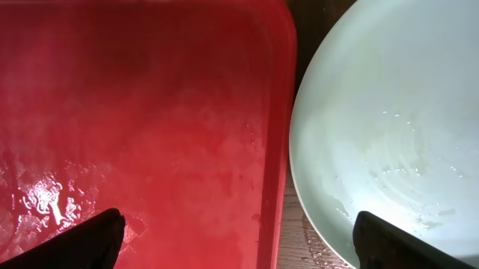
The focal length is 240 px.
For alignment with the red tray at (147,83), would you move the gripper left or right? I'd say left.
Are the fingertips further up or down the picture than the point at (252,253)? The fingertips are further up in the picture.
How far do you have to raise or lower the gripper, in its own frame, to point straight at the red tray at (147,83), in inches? The gripper should go 1.3 inches up.
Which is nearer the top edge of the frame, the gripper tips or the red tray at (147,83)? The red tray at (147,83) is nearer the top of the frame than the gripper tips.
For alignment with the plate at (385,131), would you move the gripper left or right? I'd say right.
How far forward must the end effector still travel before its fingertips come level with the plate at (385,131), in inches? That'd be 2.5 inches.
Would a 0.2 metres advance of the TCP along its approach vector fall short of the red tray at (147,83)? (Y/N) N
